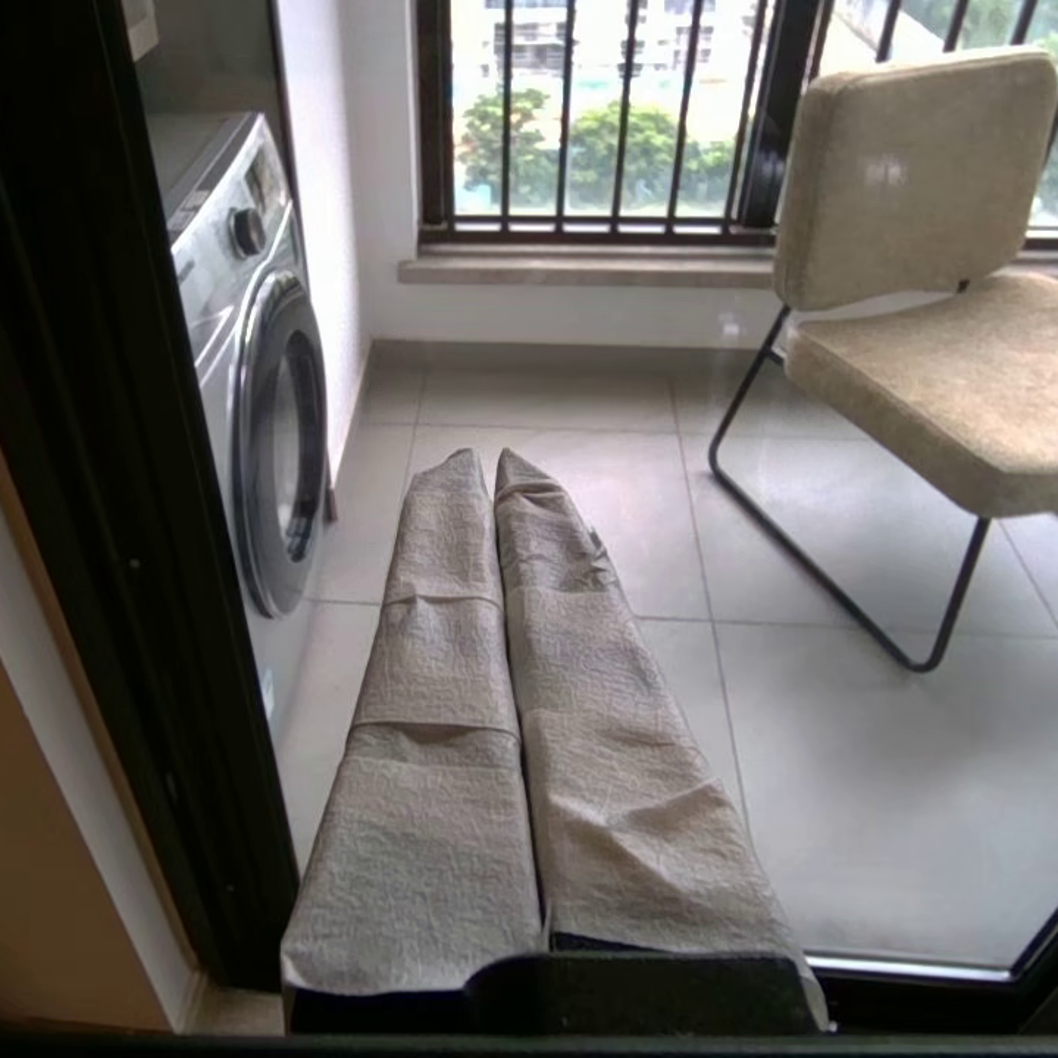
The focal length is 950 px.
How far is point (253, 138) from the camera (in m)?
1.246
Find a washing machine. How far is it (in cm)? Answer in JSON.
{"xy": [212, 149], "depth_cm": 117.9}
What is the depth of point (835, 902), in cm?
128.4
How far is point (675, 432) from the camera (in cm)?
205.3
